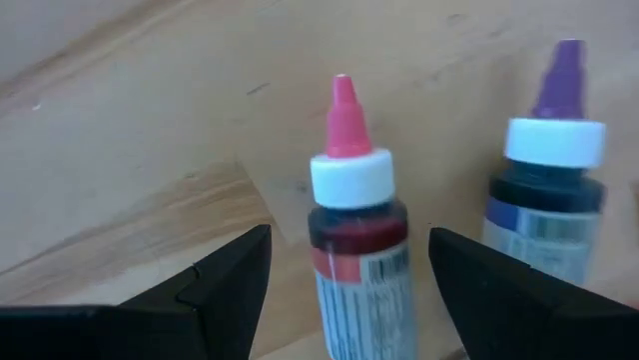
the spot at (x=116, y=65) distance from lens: 11.0 cm
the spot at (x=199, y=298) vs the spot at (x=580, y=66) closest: the spot at (x=199, y=298)
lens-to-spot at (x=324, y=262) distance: 10.4 cm
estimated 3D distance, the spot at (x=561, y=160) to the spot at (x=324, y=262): 8.1 cm
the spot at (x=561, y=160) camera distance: 10.0 cm
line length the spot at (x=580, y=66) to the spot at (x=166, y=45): 13.7 cm
